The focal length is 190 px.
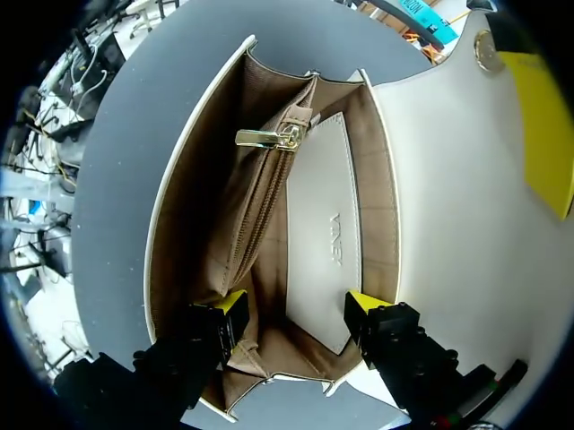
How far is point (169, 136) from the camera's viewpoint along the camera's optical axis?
14.8cm

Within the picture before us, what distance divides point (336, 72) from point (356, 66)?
2.06 inches

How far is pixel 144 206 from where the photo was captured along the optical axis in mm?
142

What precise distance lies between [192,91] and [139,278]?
0.210 m

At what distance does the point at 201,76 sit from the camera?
0.154m

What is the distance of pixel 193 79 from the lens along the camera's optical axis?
0.496 ft

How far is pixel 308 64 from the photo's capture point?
19.3cm

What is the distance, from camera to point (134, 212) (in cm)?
13.8

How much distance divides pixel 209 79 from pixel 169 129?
0.252ft

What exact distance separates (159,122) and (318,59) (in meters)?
0.227

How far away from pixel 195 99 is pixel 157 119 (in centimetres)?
4.8

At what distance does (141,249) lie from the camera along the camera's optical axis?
0.140m

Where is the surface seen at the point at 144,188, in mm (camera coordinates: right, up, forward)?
(-151, 33, 141)

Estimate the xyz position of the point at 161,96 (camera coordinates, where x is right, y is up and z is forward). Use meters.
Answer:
(-0.157, 0.147, 0.141)

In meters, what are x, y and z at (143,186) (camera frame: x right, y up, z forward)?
(-0.154, 0.035, 0.141)

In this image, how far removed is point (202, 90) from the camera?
155 mm

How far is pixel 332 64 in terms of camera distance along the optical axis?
0.667 ft
